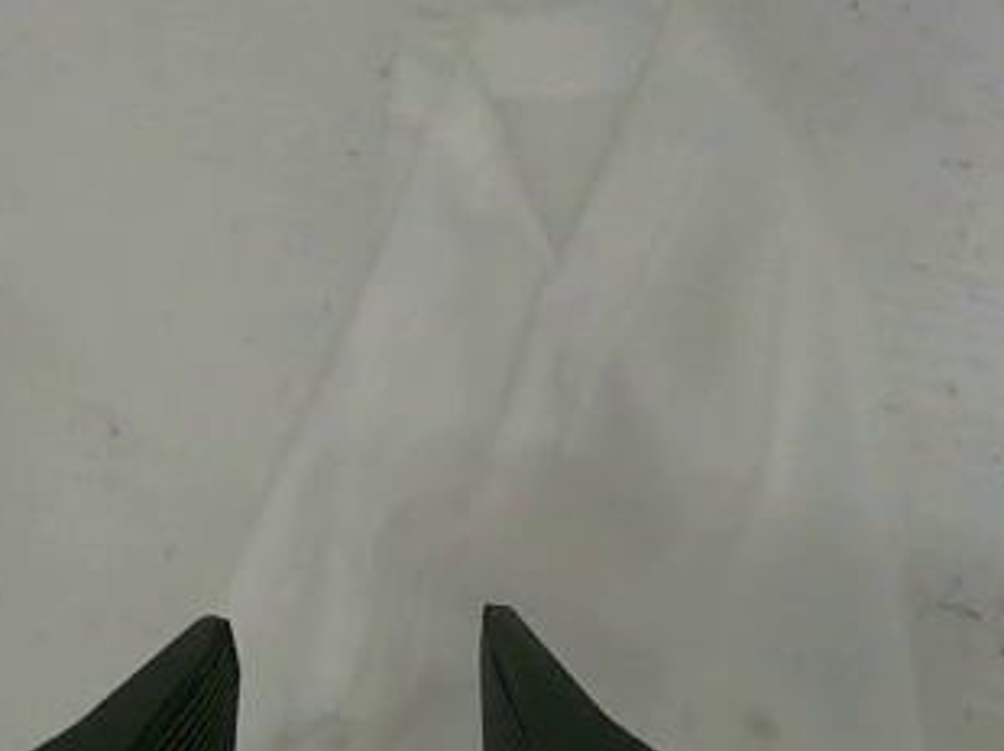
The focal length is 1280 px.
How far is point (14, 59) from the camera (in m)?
0.292
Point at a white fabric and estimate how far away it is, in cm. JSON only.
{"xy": [591, 415], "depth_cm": 22.6}
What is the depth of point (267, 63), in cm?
25.9
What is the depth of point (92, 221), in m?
0.280
